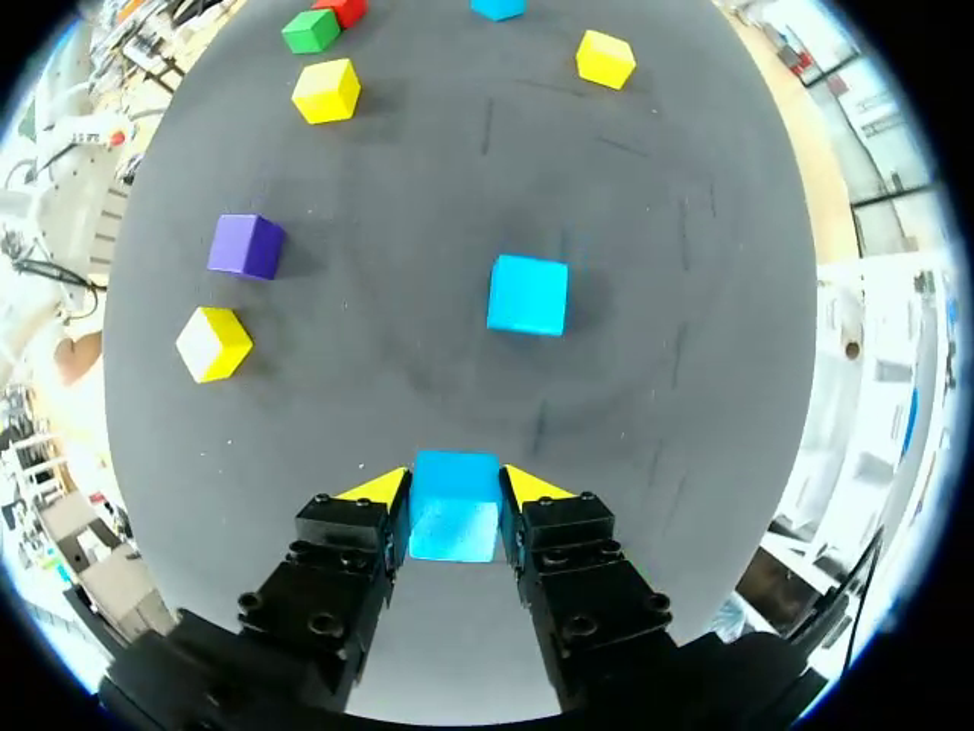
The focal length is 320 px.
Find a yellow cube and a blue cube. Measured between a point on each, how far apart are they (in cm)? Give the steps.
Yellow cube: pixel (215, 343), depth: about 12.5 cm
Blue cube: pixel (528, 288), depth: about 12.7 cm
Difference in the image plane: about 15.2 cm
Depth difference = 12.7 - 12.5 = 0.2 cm
Total distance = sqrt(difference in the image plane^2 + depth difference^2) = sqrt(15.2^2 + 0.2^2) = 15.2 cm
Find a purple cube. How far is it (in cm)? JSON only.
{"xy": [245, 250], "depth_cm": 12.4}
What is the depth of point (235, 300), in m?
0.155
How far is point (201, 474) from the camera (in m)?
0.163
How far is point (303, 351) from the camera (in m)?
0.157
